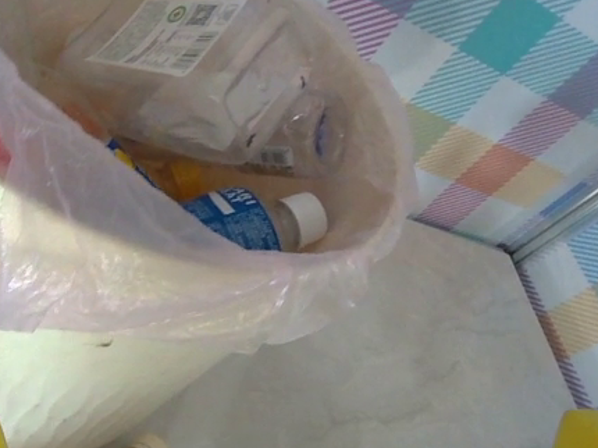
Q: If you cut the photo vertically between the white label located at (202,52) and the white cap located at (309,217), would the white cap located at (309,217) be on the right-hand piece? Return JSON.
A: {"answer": "yes"}
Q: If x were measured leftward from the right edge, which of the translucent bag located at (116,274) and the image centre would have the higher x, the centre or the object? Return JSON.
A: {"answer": "the object"}
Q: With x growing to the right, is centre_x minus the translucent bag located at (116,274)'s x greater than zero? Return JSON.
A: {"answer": "yes"}
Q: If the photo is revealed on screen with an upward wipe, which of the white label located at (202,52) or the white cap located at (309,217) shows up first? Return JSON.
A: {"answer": "the white cap"}
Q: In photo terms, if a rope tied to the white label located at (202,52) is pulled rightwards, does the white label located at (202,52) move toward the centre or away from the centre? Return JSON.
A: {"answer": "toward the centre"}
